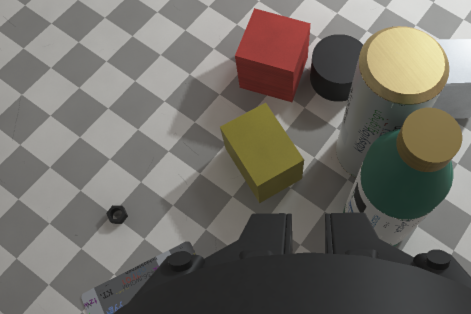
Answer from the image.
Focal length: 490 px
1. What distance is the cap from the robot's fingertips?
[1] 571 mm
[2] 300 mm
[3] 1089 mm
2
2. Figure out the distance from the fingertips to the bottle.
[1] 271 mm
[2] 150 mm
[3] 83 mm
2
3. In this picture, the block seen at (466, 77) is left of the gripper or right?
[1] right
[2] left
1
